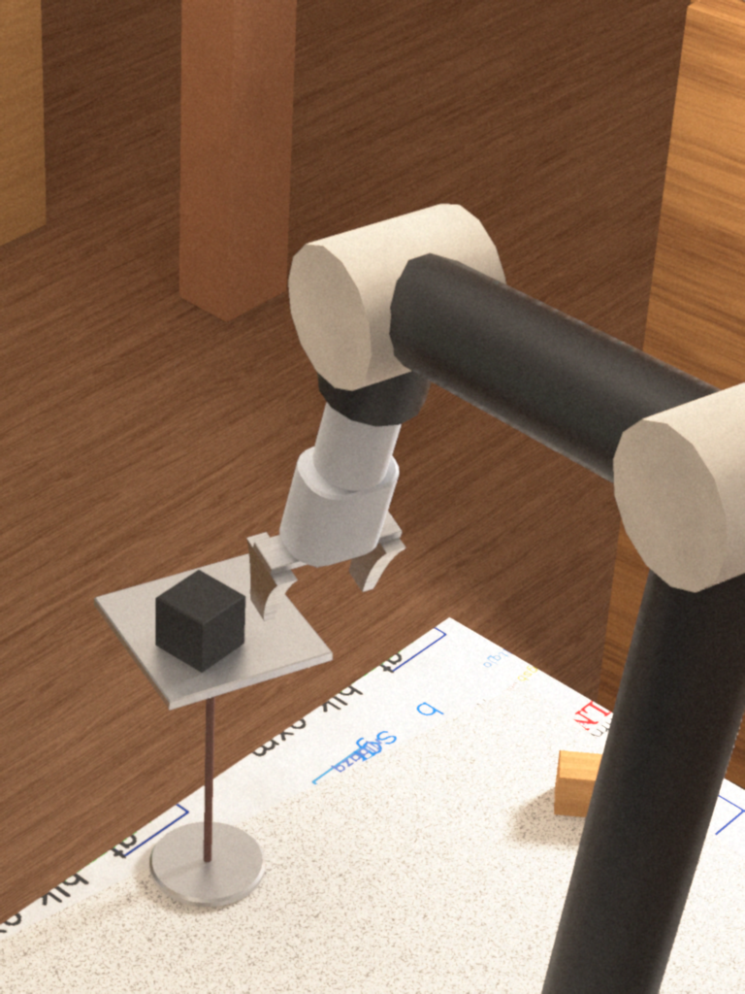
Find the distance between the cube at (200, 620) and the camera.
1.76 m

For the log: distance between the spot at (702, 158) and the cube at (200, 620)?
1.03 m

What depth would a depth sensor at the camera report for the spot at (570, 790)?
2.01 m

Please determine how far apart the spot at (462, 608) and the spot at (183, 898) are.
1.30 m

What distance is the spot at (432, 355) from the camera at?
1.38 m

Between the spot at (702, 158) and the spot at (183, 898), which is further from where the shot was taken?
the spot at (702, 158)

